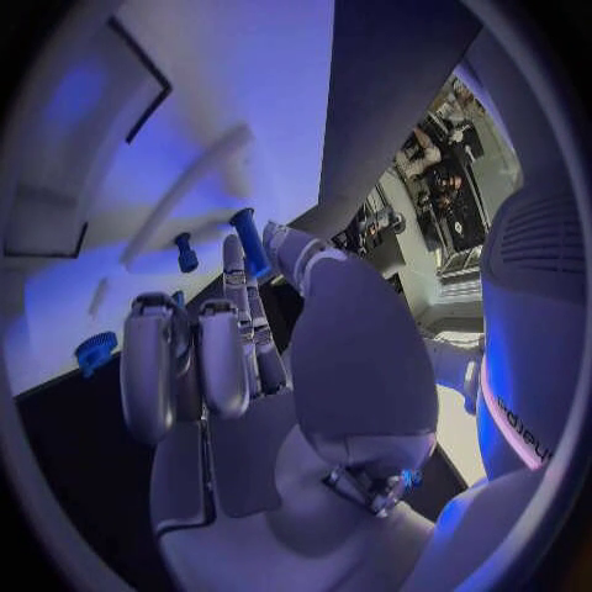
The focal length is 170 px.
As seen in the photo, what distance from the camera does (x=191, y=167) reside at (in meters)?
0.064

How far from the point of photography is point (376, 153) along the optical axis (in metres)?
0.168

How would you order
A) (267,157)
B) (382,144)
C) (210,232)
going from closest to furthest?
1. (267,157)
2. (210,232)
3. (382,144)

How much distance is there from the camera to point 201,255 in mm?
143

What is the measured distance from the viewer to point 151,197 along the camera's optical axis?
0.200 feet

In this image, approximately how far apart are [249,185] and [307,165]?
55 millimetres

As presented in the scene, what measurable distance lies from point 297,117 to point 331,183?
12.4 cm

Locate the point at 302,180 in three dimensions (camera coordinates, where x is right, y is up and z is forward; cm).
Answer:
(1.1, 8.7, 14.4)

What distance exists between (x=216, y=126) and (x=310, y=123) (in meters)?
0.060

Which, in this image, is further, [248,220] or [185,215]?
[248,220]

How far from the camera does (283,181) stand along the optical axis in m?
0.127

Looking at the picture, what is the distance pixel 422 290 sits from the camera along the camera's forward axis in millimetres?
2605

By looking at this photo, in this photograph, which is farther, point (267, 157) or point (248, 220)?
point (248, 220)

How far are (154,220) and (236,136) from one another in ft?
0.190

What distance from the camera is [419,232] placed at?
2.514 meters

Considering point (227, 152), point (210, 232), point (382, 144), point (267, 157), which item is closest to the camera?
point (227, 152)

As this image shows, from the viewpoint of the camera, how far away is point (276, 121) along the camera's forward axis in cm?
7.1

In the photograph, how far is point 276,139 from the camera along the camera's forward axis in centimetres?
8.4

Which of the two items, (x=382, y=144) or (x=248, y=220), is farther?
(x=382, y=144)

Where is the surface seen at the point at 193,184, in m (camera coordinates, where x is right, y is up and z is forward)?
(-0.052, 0.047, 0.071)

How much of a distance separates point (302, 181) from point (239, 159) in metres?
0.081

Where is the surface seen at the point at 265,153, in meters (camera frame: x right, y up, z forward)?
(-0.016, 0.070, 0.089)

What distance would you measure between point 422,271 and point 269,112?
355.1 cm
